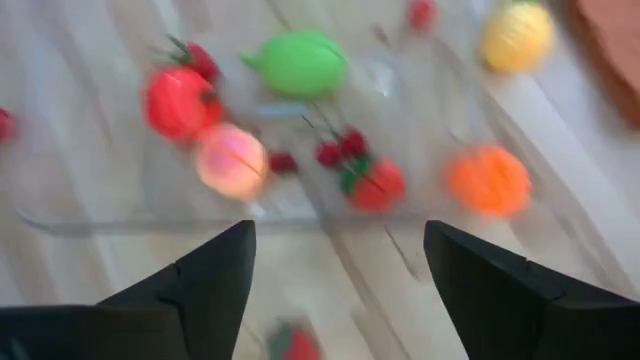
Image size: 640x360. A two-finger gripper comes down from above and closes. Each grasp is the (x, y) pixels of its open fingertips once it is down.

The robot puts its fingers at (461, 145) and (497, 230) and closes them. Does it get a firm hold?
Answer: Yes

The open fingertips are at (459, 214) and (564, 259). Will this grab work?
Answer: No

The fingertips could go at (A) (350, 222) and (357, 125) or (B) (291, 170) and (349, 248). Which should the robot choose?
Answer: A

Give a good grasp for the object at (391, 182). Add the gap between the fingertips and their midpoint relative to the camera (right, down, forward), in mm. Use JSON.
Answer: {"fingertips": [[327, 196], [388, 152]], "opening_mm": 60, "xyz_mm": [30, -4, 258]}

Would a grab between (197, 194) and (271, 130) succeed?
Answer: Yes

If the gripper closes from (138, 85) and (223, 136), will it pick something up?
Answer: No

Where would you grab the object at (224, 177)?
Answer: [[185, 174], [212, 71]]

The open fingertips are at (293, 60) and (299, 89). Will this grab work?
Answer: No

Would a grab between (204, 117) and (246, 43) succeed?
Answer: No

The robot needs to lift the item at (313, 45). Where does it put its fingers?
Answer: [[247, 85], [352, 64]]

